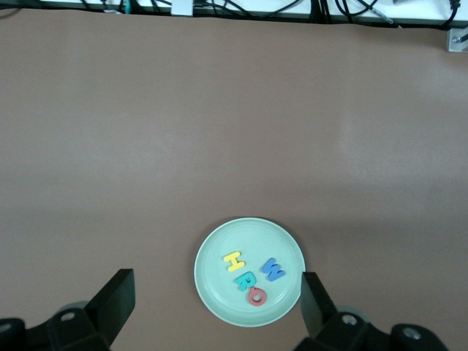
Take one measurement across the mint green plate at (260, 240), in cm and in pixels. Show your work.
Actual size ≈ 19.8 cm
Edge pixels: (238, 325), (259, 218)
Size in pixels = √((259 - 238)² + (325 - 218)²) = 109 px
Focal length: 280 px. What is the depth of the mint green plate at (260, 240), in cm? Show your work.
Distance from the camera = focal length · actual size / size in pixels = 280 · 19.8 / 109 = 50.9 cm
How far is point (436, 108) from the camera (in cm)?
51.6
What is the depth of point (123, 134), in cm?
52.6
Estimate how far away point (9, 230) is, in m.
0.535
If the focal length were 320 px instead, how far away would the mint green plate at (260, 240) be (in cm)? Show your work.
Distance from the camera = focal length · actual size / size in pixels = 320 · 19.8 / 109 = 58.1 cm
